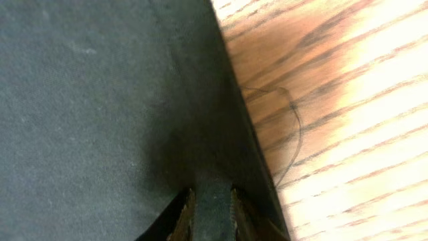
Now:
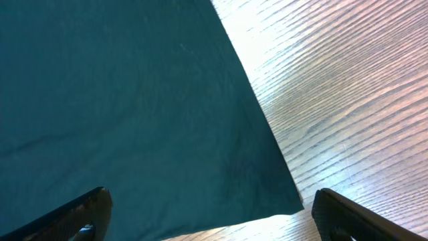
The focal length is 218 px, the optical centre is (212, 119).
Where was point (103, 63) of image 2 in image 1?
out of view
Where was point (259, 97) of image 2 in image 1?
out of view
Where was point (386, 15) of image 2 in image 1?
out of view
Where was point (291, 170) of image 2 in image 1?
out of view
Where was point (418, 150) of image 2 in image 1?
out of view
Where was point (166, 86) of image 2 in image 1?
out of view
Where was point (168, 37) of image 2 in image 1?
out of view
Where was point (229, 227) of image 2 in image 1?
out of view
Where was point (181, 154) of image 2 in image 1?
out of view
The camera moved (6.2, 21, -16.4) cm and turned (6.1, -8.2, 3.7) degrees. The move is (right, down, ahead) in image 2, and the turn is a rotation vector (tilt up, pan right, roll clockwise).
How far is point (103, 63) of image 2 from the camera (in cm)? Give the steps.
Match in image 1: out of view, so can't triangulate
Estimated depth ≈ 30.0 cm
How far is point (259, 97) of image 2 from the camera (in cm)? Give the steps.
Match in image 1: out of view, so can't triangulate
Estimated depth ≈ 26.0 cm
